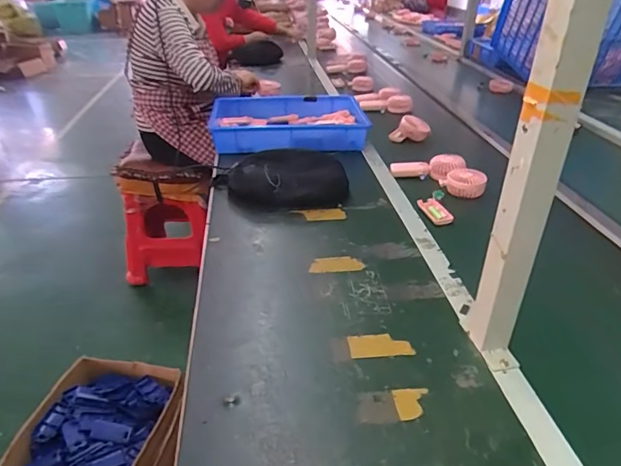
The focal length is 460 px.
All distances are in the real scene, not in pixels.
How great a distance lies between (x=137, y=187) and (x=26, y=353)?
0.734m

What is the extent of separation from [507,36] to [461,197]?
159.1 cm

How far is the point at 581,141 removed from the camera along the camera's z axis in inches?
57.26

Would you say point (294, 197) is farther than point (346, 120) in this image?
No

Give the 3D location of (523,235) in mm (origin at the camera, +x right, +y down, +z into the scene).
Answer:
(257, 3, 556)

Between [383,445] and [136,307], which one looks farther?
[136,307]

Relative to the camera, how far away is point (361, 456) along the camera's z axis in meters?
0.503

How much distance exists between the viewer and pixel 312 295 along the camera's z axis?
0.742 metres

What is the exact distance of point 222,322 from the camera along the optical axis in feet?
2.190

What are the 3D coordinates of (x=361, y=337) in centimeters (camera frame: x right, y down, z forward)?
(7.4, 15.0, 66.5)

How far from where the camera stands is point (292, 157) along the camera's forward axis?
1001 mm

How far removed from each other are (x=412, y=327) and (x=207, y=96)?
3.732 ft

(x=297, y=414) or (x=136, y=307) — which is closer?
(x=297, y=414)

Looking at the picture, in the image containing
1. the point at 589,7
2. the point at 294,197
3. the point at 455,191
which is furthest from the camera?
the point at 455,191

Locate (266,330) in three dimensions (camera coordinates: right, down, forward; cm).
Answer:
(-6.4, 14.2, 67.5)

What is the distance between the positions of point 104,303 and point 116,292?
0.267 ft

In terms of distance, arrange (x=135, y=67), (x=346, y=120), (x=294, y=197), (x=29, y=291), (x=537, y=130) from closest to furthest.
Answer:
(x=537, y=130) < (x=294, y=197) < (x=346, y=120) < (x=135, y=67) < (x=29, y=291)

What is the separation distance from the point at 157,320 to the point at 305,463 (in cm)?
126.3

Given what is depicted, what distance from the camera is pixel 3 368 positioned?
167.2cm

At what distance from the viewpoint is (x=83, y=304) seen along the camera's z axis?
1.771 m

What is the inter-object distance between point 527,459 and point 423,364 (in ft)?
0.530

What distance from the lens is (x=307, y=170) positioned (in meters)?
1.004

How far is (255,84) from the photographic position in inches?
67.89
